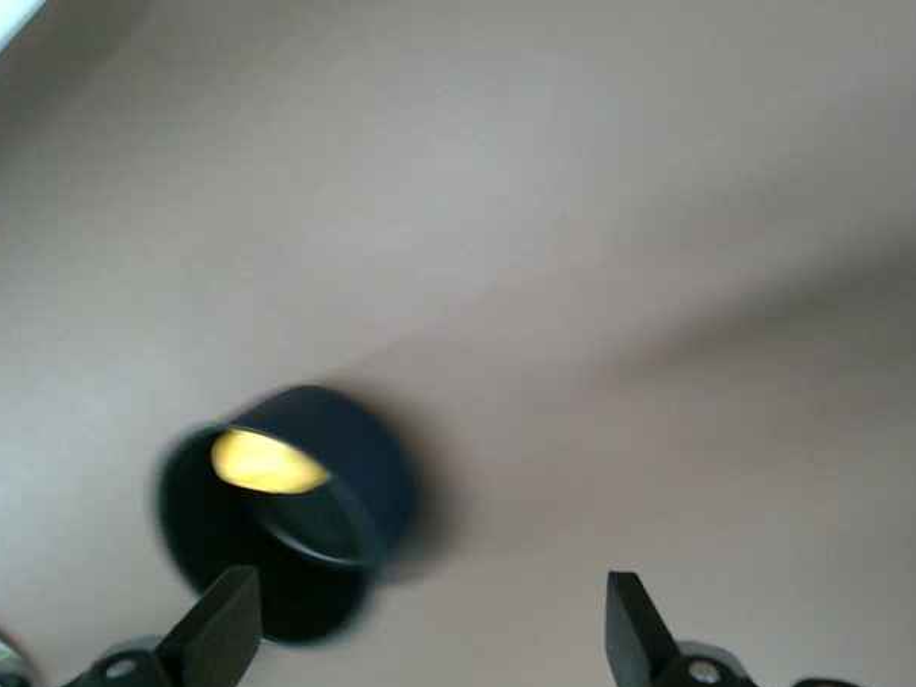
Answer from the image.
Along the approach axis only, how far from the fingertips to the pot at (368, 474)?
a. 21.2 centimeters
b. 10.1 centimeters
a
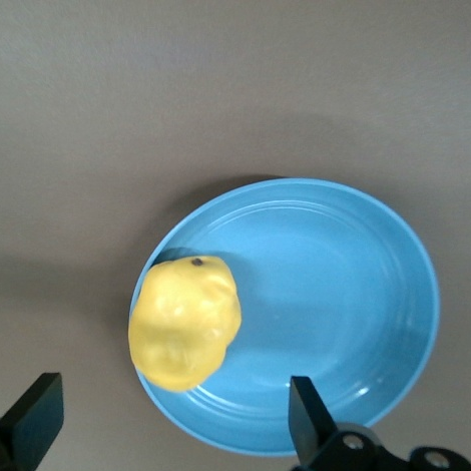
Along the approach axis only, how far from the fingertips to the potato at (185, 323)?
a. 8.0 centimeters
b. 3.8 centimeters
b
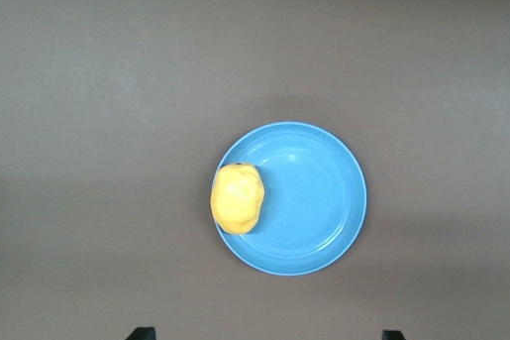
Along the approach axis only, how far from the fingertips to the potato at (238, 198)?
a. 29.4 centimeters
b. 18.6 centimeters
a
